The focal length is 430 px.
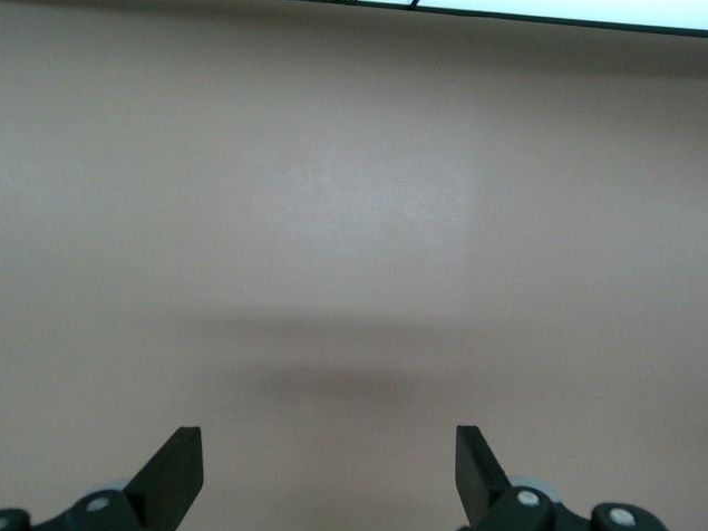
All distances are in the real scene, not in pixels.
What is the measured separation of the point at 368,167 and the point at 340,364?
25.0cm

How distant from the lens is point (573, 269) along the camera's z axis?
545 millimetres

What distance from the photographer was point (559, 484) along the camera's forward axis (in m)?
0.55

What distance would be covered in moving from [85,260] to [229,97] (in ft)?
0.90

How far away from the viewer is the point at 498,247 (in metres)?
0.54

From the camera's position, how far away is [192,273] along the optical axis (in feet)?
1.79

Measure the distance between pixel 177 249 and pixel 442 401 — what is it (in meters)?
0.39

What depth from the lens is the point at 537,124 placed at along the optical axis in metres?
0.54

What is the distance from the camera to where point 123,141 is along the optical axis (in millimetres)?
541

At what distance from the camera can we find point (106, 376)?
0.55 metres

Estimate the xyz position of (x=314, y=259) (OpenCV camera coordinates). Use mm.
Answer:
(-49, -8, 545)

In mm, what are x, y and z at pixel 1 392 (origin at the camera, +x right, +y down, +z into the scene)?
(-451, 162, 549)

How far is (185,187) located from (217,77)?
0.14 meters

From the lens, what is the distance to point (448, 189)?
54.2cm

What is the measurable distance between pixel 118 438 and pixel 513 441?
20.03 inches

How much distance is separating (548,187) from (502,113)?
110 mm

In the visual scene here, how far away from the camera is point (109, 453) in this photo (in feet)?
1.81

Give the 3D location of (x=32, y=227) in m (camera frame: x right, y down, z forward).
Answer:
(-0.405, -0.048, 0.544)
